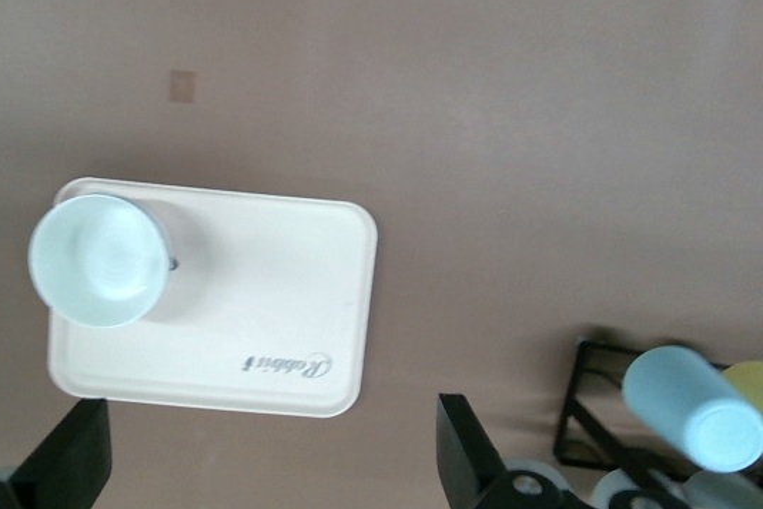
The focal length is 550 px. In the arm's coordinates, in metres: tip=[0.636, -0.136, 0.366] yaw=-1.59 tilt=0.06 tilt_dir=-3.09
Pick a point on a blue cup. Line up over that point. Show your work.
Blue cup: pixel (692, 408)
Spot straight below the gripper: (298, 203)
Gap right in the picture: about 0.290 m
Gap up in the picture: about -0.136 m
Picture right, in the arm's axes = (cos(yaw), sin(yaw)) = (cos(-1.59), sin(-1.59)) = (-0.019, -1.000)
Picture up, in the arm's axes = (-sin(yaw), cos(yaw)) = (1.000, -0.019)
Move = gap right * picture right + gap up * picture up = 0.290 * (-0.019, -1.000) + (-0.136) * (1.000, -0.019) = (-0.142, -0.287) m
Goal = tip + move = (0.636, -0.136) + (-0.142, -0.287) = (0.494, -0.423) m
Distance to move = sqrt((-0.142)^2 + (-0.287)^2) = 0.320 m
Lined up to begin with (within 0.02 m)? 0.320 >= 0.02, so no
